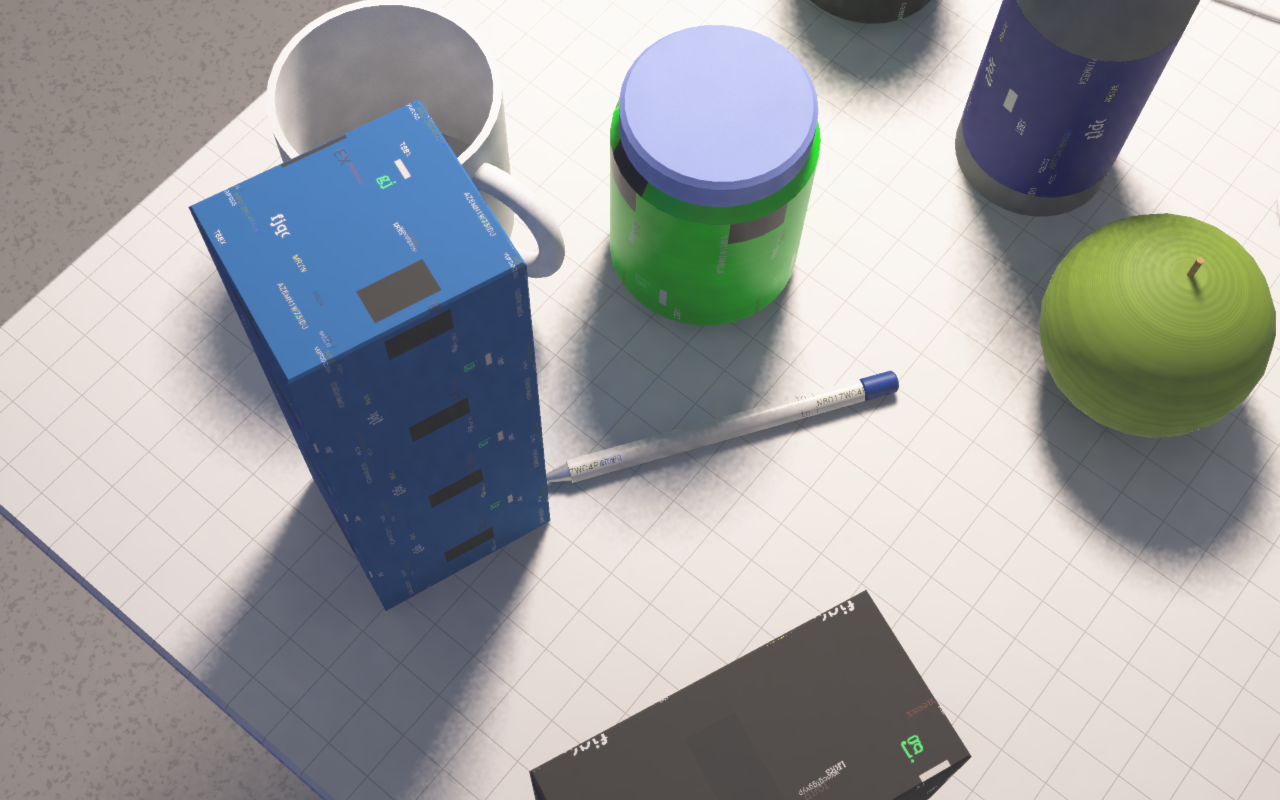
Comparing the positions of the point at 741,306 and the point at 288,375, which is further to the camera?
the point at 741,306

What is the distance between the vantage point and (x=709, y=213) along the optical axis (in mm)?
545

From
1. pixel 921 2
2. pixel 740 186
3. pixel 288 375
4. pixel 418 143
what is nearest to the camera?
pixel 288 375

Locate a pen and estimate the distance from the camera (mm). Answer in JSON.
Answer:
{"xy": [725, 428], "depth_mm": 594}

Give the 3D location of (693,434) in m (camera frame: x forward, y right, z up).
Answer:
(0.593, 0.020, -0.013)

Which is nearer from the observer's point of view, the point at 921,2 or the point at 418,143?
the point at 418,143

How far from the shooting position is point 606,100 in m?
0.668

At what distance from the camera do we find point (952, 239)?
0.642 meters

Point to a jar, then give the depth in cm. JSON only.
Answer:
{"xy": [711, 173], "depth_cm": 53.2}

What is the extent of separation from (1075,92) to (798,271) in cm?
13.0

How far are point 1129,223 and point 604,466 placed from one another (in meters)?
0.214

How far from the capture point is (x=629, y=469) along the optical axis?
0.596 m

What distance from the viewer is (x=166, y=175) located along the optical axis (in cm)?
163.4

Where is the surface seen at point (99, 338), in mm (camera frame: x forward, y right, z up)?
(615, -215, 24)

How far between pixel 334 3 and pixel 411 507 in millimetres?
1348

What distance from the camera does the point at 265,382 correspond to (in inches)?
23.94

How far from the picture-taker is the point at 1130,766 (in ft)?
1.810

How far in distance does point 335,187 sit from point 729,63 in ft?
0.612

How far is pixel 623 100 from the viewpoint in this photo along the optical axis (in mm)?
544
